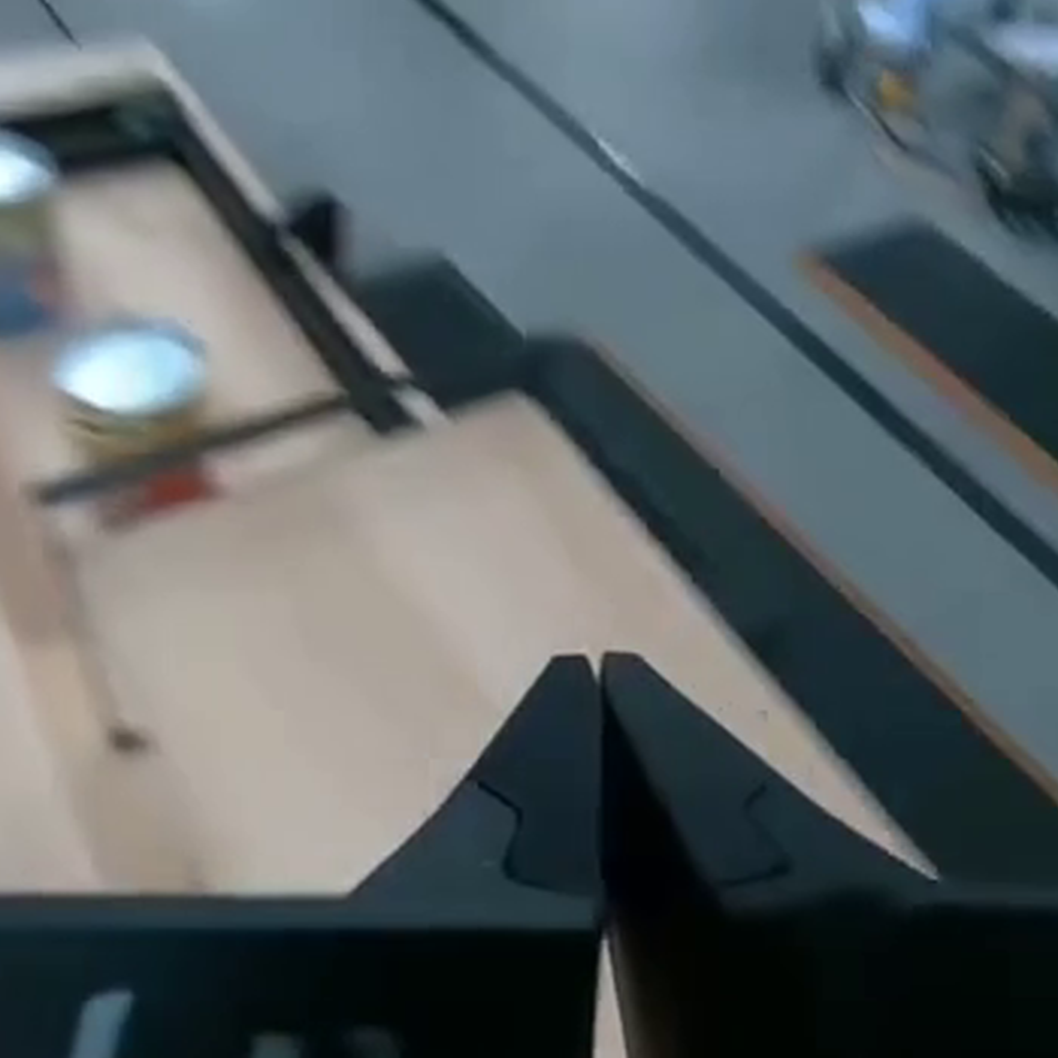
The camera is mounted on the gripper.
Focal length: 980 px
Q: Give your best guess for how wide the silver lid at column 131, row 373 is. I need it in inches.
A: 2.7
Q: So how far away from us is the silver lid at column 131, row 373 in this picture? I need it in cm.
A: 47.2
